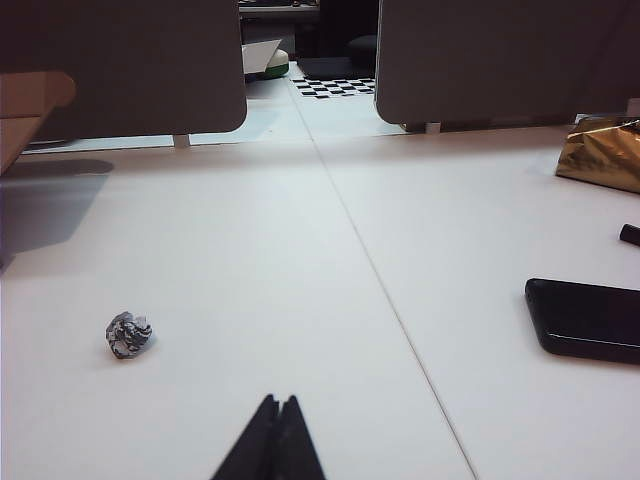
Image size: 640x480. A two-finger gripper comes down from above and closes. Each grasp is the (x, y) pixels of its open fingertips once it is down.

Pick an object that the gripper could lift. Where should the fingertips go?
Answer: [[87, 376], [158, 309]]

